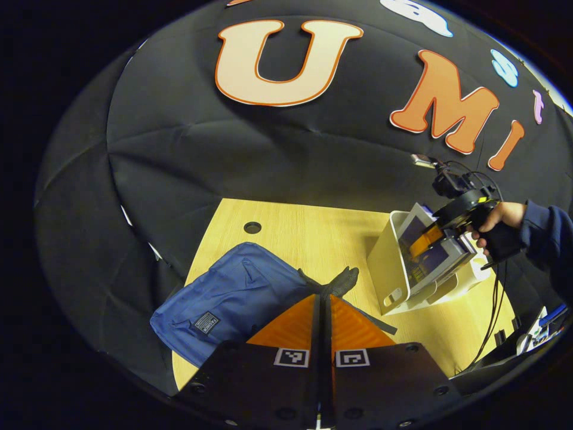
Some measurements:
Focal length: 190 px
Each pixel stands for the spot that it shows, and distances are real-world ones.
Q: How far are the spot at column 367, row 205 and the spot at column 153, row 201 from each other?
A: 0.839 m.
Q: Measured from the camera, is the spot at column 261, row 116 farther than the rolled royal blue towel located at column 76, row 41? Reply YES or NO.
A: Not in this picture.
